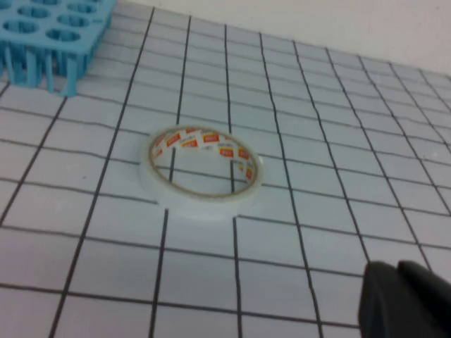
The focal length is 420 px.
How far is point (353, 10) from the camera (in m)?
0.59
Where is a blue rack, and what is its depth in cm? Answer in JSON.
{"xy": [51, 38], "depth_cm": 35.1}
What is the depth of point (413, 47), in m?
0.62
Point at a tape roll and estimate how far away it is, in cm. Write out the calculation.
Position in the image: (188, 203)
Endpoints: (141, 162), (260, 183)
Apparent span = sqrt((260 - 141)^2 + (183 - 162)^2) = 121 px
Physical span ≈ 8.7 cm
Distance = focal length * physical span / apparent span = 420 * 8.7 / 121 = 30.2 cm
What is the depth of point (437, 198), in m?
0.39
